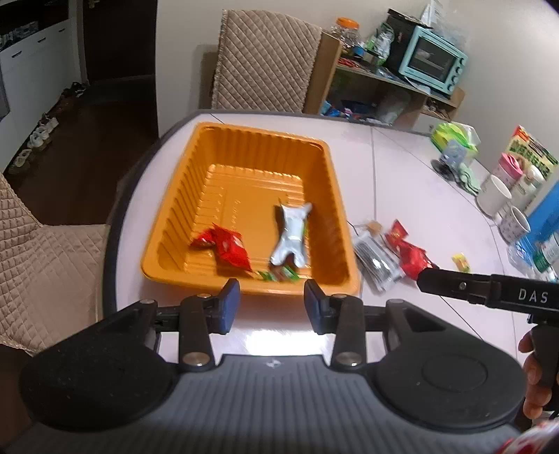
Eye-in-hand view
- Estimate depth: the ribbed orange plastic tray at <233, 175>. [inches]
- Its depth is about 16.5 in.
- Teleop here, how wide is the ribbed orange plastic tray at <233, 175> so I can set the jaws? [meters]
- Best guess: 0.216 m.
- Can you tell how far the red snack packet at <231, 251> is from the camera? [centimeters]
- Somewhere near 28.5 cm.
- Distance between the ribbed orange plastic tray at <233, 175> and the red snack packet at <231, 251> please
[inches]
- It's about 6.8 in.
